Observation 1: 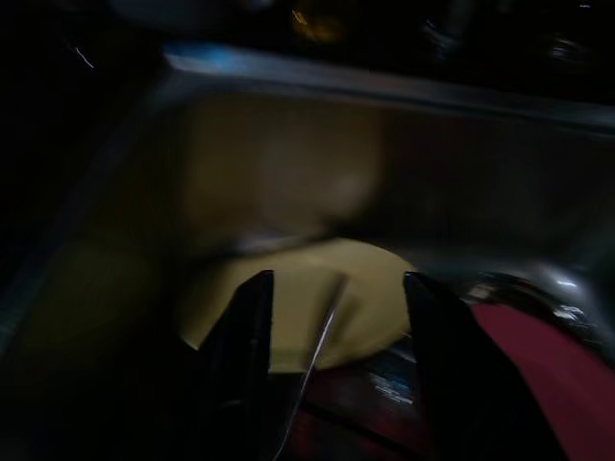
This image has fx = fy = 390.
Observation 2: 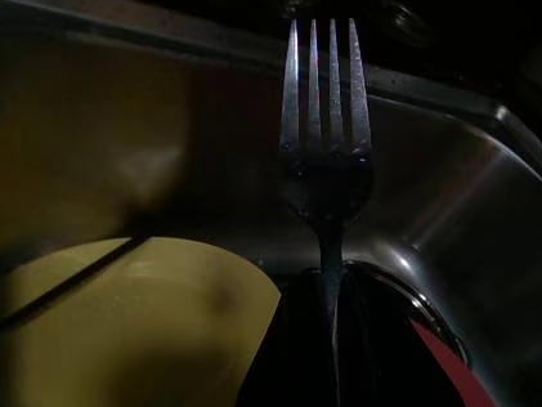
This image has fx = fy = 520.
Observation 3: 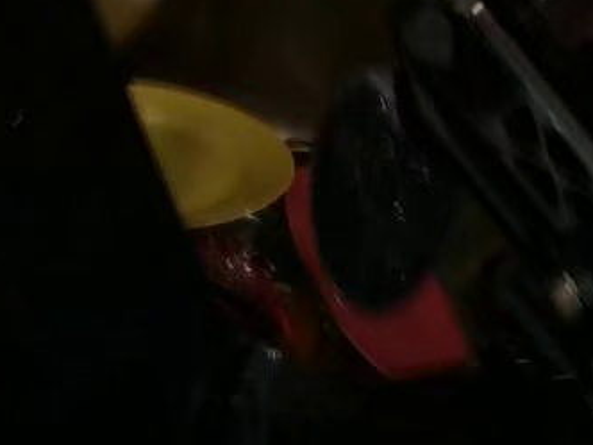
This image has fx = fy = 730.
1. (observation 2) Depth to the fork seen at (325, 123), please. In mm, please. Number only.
128
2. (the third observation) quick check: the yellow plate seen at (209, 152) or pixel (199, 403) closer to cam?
pixel (199, 403)
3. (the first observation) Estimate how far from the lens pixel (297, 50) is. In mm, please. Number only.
331
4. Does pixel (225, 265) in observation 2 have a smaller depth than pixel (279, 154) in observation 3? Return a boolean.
true
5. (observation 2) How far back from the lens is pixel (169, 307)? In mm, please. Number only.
355
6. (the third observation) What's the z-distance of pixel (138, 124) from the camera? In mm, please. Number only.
209
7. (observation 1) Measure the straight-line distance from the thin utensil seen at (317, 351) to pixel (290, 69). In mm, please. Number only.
227
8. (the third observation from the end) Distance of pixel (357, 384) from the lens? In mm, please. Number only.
282
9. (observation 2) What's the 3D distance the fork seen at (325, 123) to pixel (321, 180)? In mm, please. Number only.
19
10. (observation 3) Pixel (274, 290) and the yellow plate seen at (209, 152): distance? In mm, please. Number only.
103
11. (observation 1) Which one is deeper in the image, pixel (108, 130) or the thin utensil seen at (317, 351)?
thin utensil seen at (317, 351)
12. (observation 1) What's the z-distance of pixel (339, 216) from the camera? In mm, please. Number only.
395
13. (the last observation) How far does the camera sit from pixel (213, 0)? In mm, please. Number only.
539
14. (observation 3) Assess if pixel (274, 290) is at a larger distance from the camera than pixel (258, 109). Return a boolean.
false
